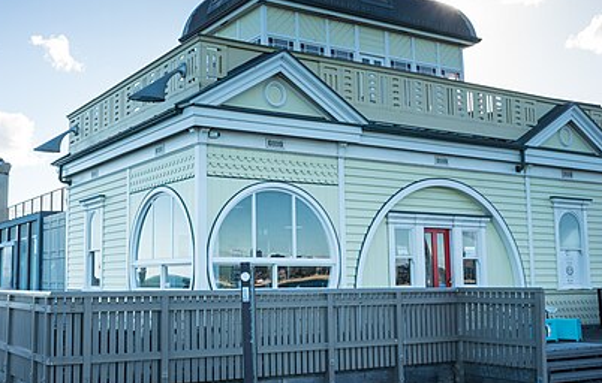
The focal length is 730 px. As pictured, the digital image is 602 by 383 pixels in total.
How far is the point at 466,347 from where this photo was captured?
11.9 m

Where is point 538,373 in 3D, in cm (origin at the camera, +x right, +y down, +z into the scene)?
(324, 252, 1085)

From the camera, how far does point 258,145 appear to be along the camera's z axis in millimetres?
13463

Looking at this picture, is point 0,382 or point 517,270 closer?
point 0,382

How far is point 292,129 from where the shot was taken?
13783 millimetres

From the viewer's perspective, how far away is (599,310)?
63.0 feet

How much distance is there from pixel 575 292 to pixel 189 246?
10371 millimetres

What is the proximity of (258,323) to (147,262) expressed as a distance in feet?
17.3

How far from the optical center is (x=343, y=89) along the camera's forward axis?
15.3m

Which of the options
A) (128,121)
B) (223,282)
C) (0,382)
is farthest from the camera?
(128,121)

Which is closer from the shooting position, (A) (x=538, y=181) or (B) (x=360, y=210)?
(B) (x=360, y=210)

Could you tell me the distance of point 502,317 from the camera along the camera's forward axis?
37.5 ft

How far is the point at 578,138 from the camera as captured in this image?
19.5 meters

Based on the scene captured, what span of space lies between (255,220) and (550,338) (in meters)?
6.65

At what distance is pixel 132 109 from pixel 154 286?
389cm

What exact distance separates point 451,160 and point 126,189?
713 centimetres

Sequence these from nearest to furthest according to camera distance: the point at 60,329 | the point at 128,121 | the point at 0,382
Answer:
the point at 60,329 < the point at 0,382 < the point at 128,121

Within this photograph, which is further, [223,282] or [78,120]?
[78,120]

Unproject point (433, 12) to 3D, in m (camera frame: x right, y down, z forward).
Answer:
(3.62, -5.00, 21.07)

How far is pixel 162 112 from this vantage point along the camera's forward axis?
1332 centimetres

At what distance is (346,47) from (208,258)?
8432 mm

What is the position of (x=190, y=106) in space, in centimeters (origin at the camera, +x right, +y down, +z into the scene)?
(-190, -146, 1247)

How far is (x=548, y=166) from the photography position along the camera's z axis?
18.6 meters
